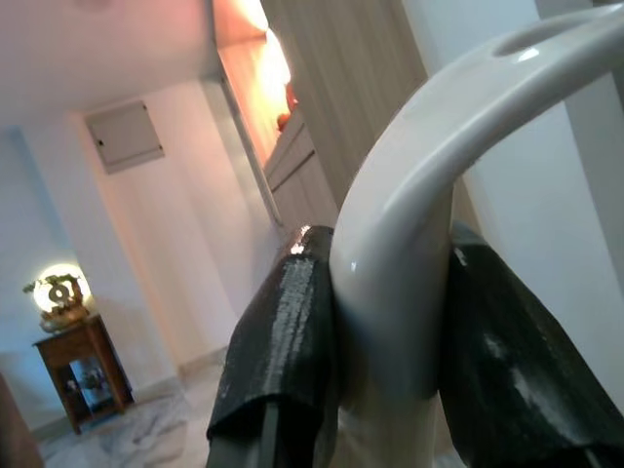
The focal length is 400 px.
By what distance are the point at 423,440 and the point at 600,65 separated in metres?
0.09

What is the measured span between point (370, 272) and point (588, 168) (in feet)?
3.40

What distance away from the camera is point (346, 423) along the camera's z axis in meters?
0.08

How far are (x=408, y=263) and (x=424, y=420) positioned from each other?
0.04m

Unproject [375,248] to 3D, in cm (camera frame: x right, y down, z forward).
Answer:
(1.0, 0.4, 6.4)

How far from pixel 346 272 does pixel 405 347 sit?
0.02 m

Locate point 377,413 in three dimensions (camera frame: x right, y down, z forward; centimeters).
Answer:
(1.2, 3.6, 7.5)

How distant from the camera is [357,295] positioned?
2.63 inches

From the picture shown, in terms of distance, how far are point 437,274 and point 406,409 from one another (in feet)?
0.09

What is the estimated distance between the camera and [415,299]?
0.209 ft

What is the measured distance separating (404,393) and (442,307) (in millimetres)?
19

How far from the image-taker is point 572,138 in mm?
892

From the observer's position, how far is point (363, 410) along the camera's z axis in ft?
0.25

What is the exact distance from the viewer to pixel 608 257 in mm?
913

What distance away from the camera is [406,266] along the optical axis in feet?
0.21

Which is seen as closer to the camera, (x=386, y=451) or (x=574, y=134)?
(x=386, y=451)

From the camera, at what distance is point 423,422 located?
80 mm

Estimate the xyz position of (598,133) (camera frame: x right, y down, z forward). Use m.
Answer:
(0.635, -0.207, 0.886)

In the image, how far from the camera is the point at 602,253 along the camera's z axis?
3.030 ft

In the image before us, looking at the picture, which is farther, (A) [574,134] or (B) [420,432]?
(A) [574,134]
